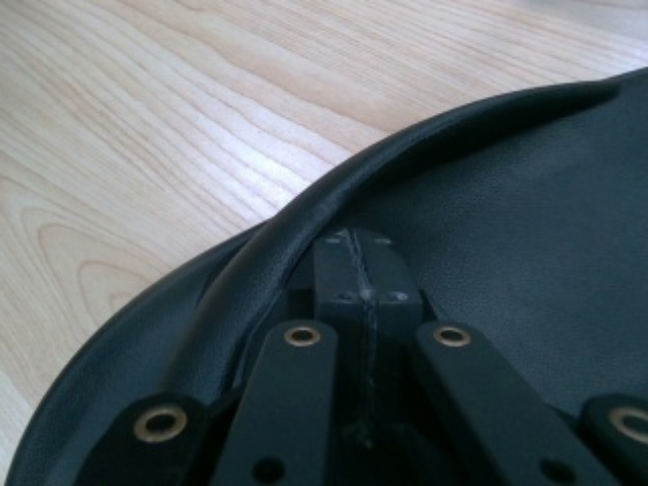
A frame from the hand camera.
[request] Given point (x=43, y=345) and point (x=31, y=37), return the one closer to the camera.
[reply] Point (x=43, y=345)
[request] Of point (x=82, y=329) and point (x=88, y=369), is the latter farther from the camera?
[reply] Nope
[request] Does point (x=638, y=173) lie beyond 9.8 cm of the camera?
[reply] Yep
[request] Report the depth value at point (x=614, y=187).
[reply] Roughly 14.1 cm
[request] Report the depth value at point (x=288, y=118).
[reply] Roughly 18.7 cm
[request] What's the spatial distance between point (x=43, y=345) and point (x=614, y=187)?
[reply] Roughly 20.7 cm
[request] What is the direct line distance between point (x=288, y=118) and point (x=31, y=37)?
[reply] Roughly 16.6 cm
